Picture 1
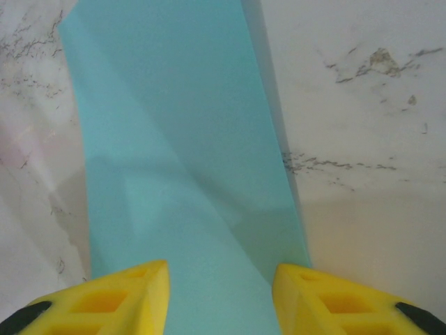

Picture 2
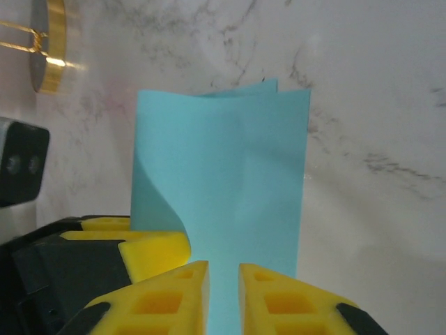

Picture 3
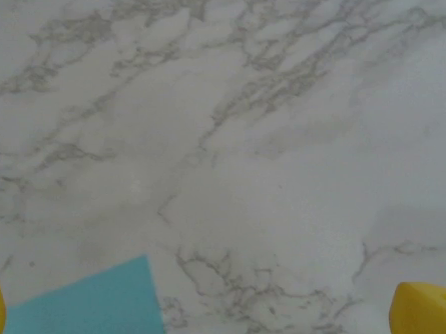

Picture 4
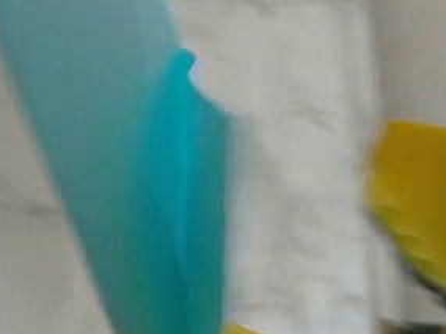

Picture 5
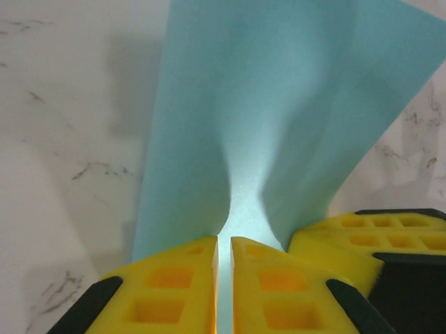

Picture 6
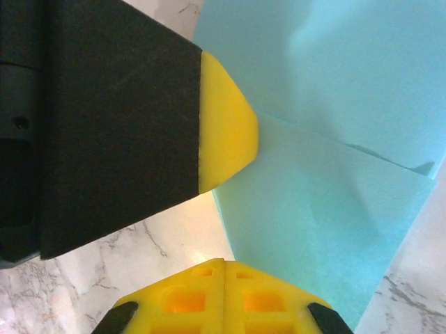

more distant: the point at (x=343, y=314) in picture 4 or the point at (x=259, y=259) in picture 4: point at (x=343, y=314) in picture 4
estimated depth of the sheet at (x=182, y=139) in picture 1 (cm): 10.4
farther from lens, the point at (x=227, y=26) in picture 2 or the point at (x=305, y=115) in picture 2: point at (x=227, y=26) in picture 2
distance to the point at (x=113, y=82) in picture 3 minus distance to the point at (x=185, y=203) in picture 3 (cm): 4.2
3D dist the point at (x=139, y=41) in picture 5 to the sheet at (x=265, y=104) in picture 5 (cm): 4.6
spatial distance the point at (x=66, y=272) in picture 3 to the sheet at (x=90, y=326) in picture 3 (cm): 3.6
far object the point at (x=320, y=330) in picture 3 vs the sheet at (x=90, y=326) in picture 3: sheet at (x=90, y=326) in picture 3
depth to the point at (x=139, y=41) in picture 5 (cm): 8.1
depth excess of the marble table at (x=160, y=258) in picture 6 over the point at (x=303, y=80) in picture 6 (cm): 2.8
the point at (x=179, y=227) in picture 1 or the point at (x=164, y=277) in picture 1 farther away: point at (x=179, y=227) in picture 1
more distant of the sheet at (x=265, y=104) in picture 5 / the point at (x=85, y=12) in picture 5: sheet at (x=265, y=104) in picture 5
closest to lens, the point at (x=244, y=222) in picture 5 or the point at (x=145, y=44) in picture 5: point at (x=145, y=44) in picture 5
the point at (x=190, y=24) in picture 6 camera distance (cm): 11.7
